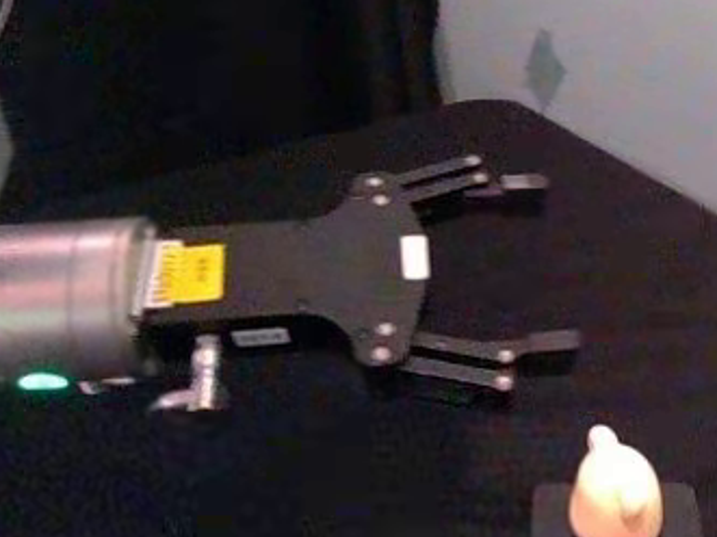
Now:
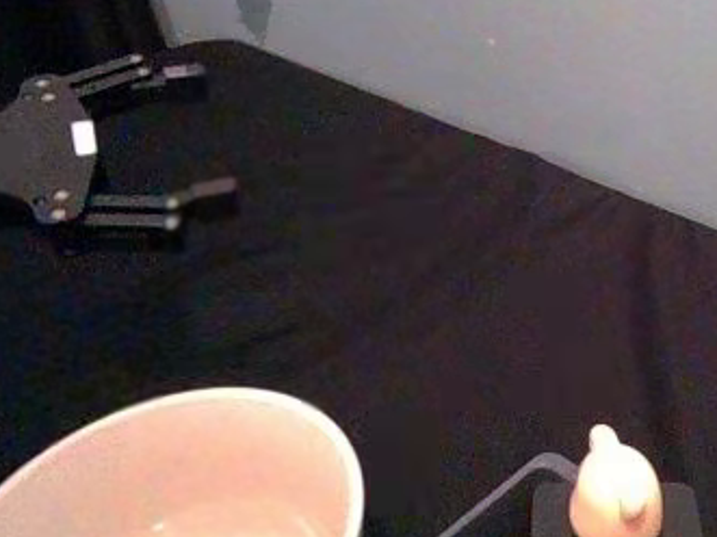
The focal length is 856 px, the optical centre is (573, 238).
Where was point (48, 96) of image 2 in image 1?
[379, 198]
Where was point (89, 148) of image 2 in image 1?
[420, 272]
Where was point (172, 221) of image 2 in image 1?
[504, 380]
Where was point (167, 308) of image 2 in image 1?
[446, 426]
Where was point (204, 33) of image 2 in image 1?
[485, 92]
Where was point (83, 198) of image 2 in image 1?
[409, 335]
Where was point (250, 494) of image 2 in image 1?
out of view
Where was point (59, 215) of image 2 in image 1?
[382, 355]
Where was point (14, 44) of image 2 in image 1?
[306, 82]
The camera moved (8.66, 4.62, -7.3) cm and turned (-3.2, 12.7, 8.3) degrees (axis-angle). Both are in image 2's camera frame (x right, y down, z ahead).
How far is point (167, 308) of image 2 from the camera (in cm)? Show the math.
In image 1: (446, 426)
Lens distortion: small
Without the rotation = (446, 426) rotated by (3.2, -12.7, -8.3) degrees = (273, 417)
Parallax in y = 417 - 308 = 109 px
Pixels from centre = 417 - 238 = 179 px
Depth = (focal length * move down - pixels from centre * move ahead) / parallax = (856 * 4.62 - 179 * (-7.3)) / 109 = (3954.72 - (-1306.7)) / 109 = 5261.42 / 109 = 48.3 cm
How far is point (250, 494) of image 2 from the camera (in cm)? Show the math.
In image 1: out of view, so can't triangulate
Estimated depth ≈ 32.8 cm
